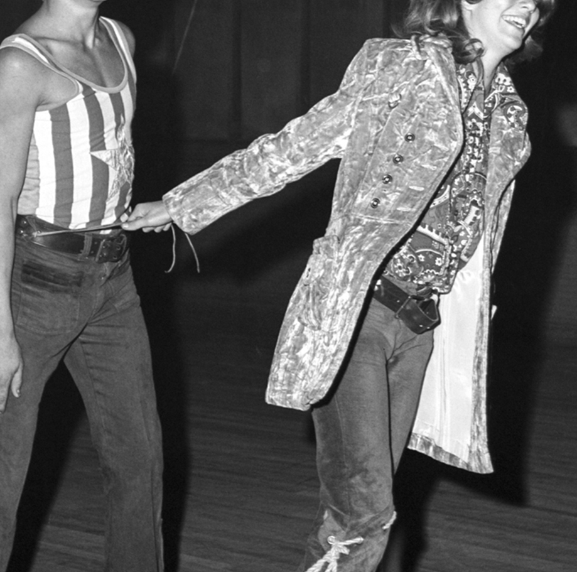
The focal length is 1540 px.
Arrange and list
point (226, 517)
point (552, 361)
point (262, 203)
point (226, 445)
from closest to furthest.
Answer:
1. point (226, 517)
2. point (226, 445)
3. point (552, 361)
4. point (262, 203)

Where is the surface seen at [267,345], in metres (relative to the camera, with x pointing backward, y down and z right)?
(-10.48, 0.40, -0.15)

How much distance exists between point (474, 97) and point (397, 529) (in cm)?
277

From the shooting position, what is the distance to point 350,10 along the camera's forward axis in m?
12.6

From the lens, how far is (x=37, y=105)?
3251 millimetres

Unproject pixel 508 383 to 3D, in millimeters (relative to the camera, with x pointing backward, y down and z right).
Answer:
(-9034, 568, 1284)

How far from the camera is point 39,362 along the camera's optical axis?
3329 millimetres

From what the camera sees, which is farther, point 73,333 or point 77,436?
point 77,436

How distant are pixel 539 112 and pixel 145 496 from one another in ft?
27.4

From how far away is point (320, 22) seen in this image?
41.9 ft

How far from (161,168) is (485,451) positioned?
10201 mm

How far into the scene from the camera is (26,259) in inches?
130

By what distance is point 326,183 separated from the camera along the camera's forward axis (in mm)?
11728

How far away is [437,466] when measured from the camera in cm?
668

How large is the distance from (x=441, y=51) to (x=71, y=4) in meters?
0.88

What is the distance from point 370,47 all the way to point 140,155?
10.7m

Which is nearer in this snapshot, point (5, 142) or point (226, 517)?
point (5, 142)

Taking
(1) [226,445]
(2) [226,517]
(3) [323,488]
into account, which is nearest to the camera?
(3) [323,488]

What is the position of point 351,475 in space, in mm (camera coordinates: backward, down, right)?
(-2968, 361, 120)

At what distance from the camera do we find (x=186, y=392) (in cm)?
860

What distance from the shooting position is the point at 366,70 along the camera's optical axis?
2.98 m

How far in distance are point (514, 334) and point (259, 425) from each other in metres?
3.73

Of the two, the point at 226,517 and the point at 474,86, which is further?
the point at 226,517
